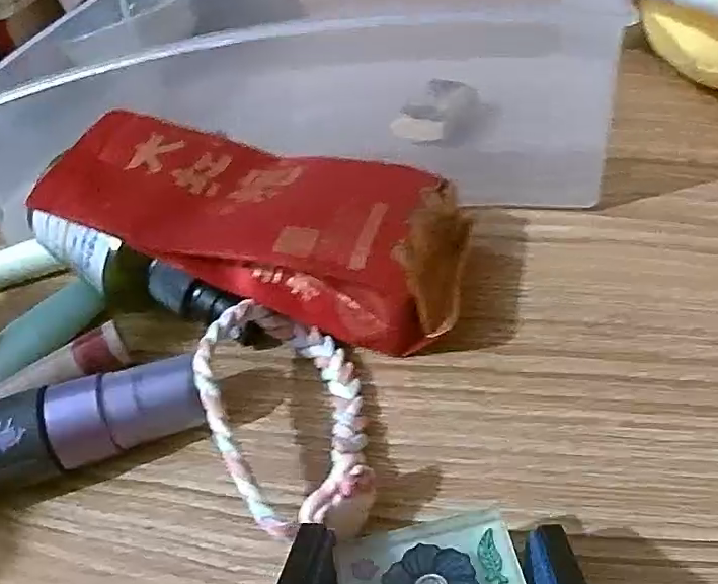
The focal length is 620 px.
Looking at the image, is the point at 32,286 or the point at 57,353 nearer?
the point at 57,353

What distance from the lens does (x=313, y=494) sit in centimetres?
13.2

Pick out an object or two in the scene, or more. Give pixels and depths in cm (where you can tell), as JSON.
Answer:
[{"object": "purple-capped tube", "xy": [63, 427], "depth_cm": 14.8}, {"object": "clear plastic bin", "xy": [334, 61]}, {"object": "red packet", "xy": [255, 223], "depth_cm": 17.4}, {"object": "braided pink-white cord", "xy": [286, 416]}]

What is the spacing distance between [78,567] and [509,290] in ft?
0.477

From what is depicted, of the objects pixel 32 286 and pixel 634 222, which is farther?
pixel 32 286

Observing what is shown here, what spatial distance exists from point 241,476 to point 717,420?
12.0 cm

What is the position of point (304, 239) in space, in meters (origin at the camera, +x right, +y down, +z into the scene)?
(-0.015, -0.014, 0.166)

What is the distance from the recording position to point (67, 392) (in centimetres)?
15.3

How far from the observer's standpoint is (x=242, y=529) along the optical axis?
0.456 feet

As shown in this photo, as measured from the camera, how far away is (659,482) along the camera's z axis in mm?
128

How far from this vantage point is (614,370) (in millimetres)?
155

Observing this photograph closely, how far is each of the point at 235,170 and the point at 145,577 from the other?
0.124 meters

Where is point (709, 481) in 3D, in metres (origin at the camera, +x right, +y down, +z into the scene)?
(0.083, 0.043, 0.126)

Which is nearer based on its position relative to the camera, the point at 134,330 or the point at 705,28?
the point at 134,330

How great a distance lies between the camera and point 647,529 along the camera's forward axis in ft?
0.395

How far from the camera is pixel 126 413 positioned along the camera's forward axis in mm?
152

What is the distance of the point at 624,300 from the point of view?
17.5 cm

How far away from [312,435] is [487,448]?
4.5 centimetres
